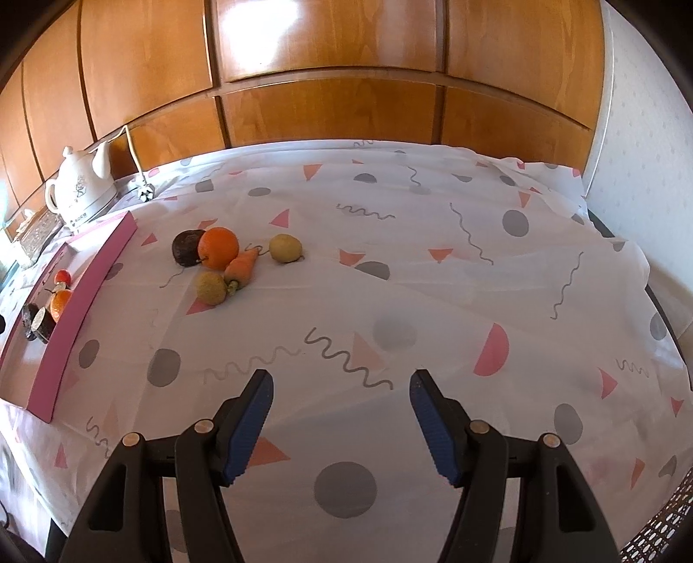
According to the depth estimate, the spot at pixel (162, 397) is 14.0 centimetres from the camera.
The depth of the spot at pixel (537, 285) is 19.3 centimetres.
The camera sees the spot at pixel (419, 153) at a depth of 38.4 centimetres.
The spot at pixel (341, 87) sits 33.3 centimetres from the camera.
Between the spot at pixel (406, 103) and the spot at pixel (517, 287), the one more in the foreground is the spot at pixel (517, 287).
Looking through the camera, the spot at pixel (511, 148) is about 36.9 centimetres away.
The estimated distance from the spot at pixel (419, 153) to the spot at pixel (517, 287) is 30.5 centimetres.
